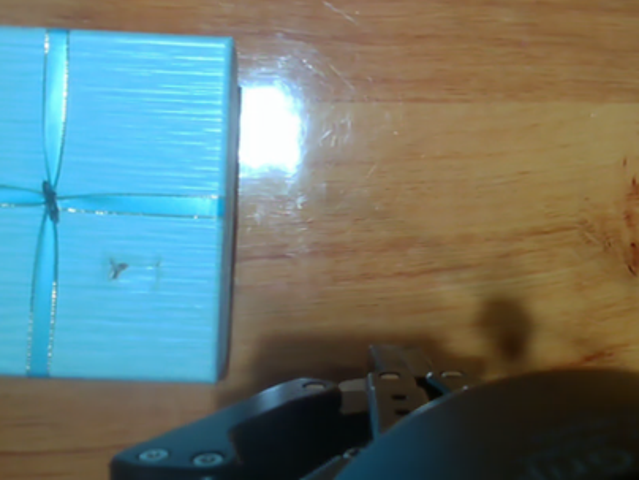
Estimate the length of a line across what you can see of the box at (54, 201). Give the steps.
Real span ~ 14.8 cm
Opposite edges: (45, 376), (63, 30)
Span in the image = sqrt((63 - 45)**2 + (376 - 30)**2) = 346 px
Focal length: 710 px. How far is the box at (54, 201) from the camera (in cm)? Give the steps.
Distance from the camera = focal length * real span / span in the image = 710 * 14.8 / 346 = 30.4 cm
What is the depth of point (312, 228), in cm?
38.4
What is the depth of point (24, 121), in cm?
30.8
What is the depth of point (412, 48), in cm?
38.7
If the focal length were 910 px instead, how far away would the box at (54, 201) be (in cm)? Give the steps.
Distance from the camera = focal length * real span / span in the image = 910 * 14.8 / 346 = 38.9 cm
